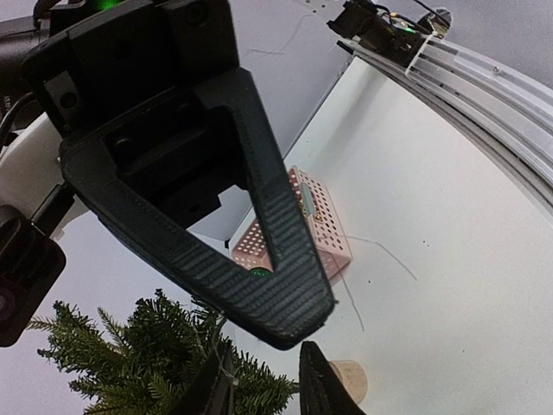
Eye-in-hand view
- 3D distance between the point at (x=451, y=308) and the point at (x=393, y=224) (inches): 6.2
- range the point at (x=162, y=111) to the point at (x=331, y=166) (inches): 21.2
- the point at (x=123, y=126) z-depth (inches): 3.0
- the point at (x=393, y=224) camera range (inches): 15.9
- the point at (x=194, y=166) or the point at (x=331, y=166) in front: point at (x=194, y=166)
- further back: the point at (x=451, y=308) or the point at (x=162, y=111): point at (x=451, y=308)
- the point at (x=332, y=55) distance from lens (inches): 27.0
